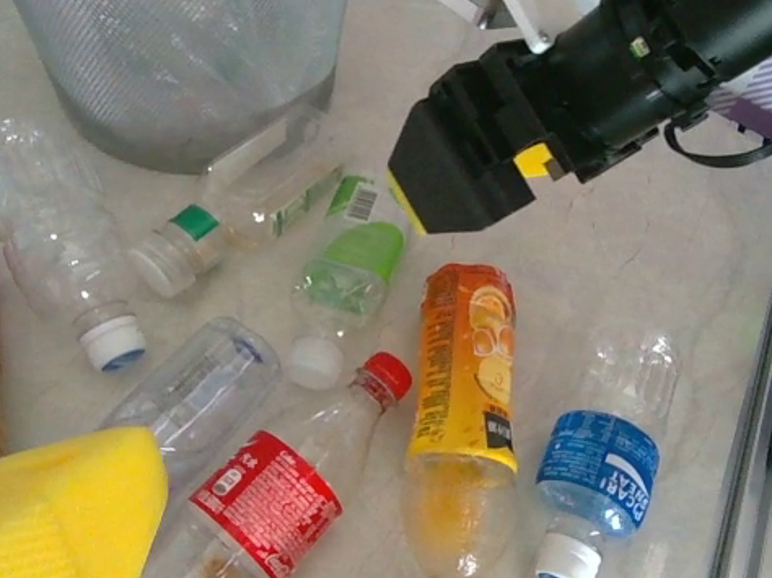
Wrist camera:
Q: Determine whether the white cap seen at (569,562) is within 0.4 meters of the end-effector fingertips. Write 1 for yes and 0 for no.
A: 1
